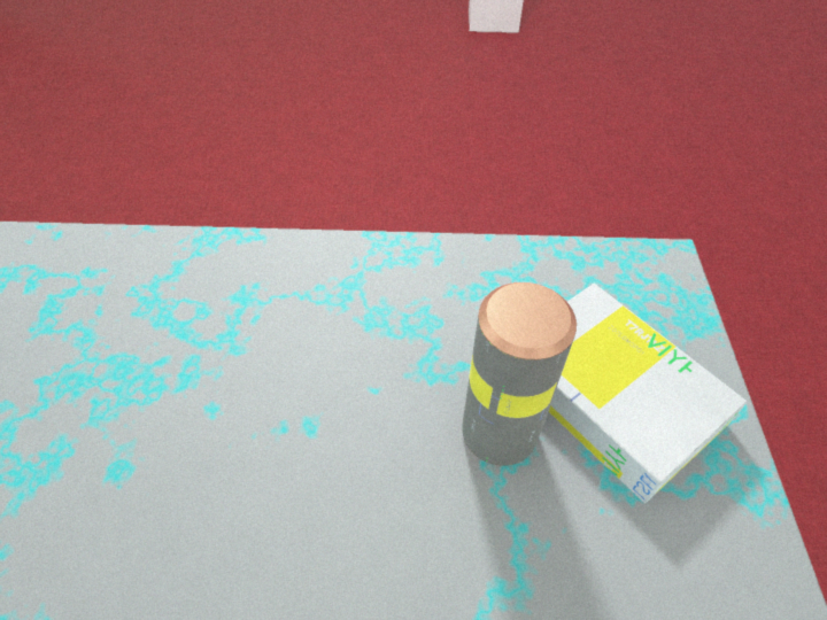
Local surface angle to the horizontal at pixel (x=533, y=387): 90°
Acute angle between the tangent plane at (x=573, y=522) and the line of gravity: 90°
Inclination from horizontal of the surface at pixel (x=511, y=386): 90°
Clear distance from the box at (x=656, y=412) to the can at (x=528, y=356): 13 mm
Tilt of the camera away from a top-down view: 39°
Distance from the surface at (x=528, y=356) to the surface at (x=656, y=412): 143 mm
